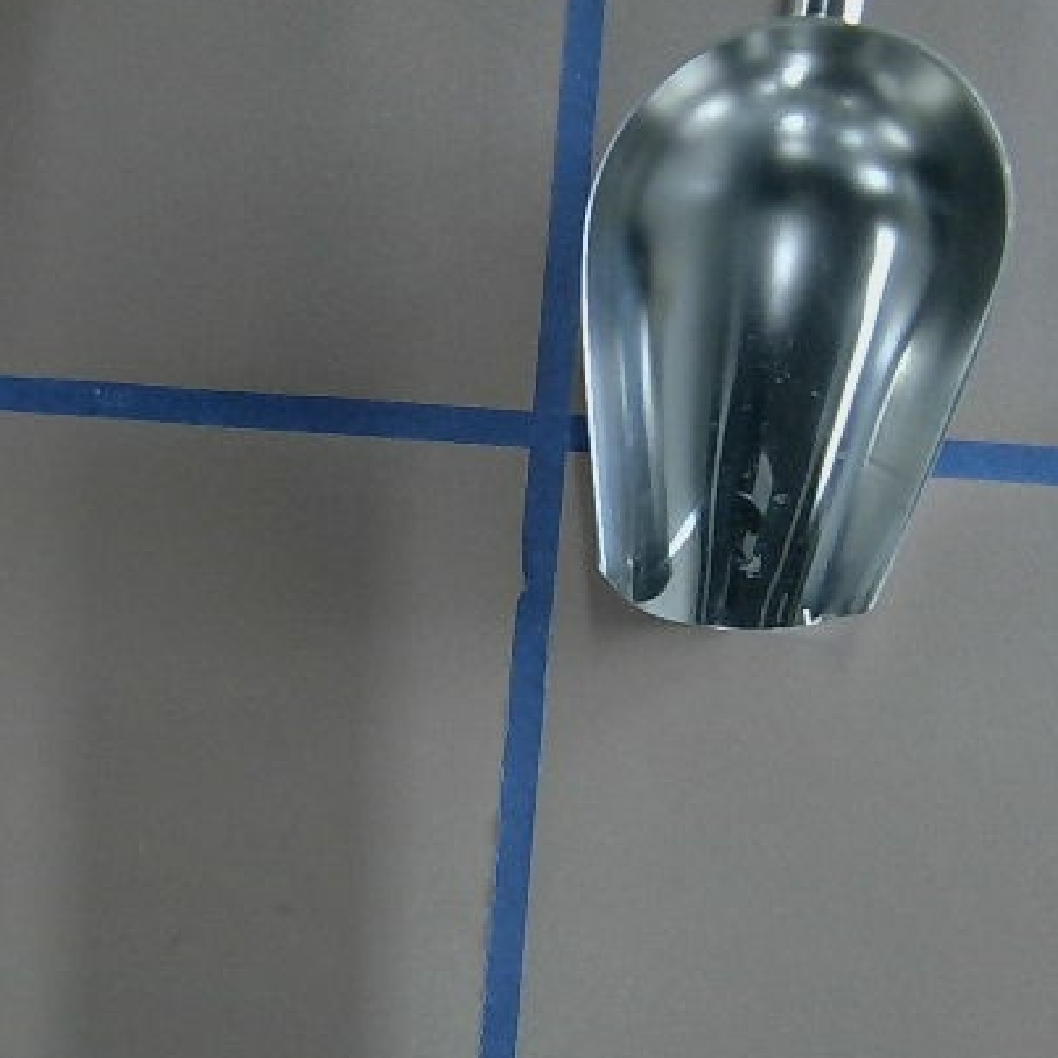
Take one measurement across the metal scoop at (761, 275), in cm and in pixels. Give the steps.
Physical size ≈ 9.6 cm
Opposite edges: (581, 275), (998, 275)
Size in pixels = 998 - 581 = 417 px
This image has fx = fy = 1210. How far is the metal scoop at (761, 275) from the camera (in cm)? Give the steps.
Distance from the camera = focal length × physical size / size in pixels = 1210 × 9.6 / 417 = 27.9 cm
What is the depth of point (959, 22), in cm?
31.6
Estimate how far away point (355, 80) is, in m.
0.331
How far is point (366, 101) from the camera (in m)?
0.331
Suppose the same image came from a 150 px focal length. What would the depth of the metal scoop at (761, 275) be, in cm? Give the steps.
Distance from the camera = focal length × physical size / size in pixels = 150 × 9.6 / 417 = 3.5 cm
